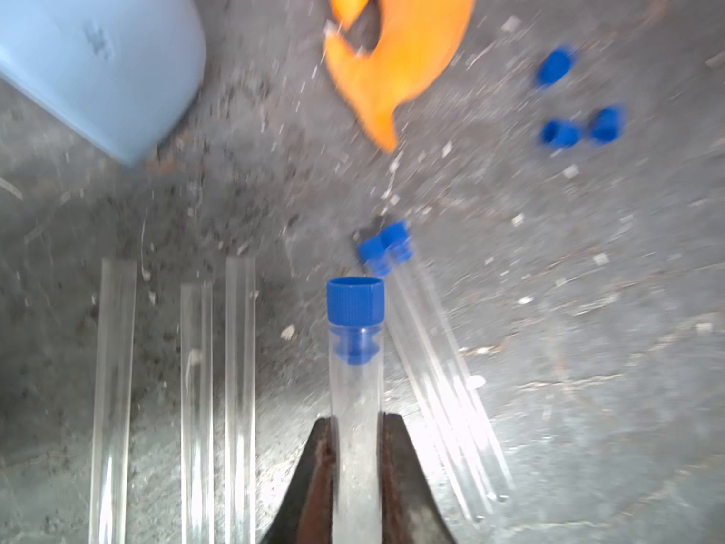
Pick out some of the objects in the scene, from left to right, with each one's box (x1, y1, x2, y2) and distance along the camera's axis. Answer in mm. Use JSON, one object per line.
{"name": "blue cap", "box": [327, 277, 384, 328], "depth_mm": 86}
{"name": "blue cap", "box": [357, 235, 391, 277], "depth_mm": 181}
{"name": "blue cap", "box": [381, 220, 414, 263], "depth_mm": 182}
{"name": "clear plastic tube", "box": [385, 270, 495, 522], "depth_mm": 182}
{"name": "clear plastic tube", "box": [387, 235, 513, 501], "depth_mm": 192}
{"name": "blue cap", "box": [536, 46, 575, 87], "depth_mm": 203}
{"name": "blue cap", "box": [541, 118, 580, 148], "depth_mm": 203}
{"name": "blue cap", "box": [590, 106, 625, 144], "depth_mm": 209}

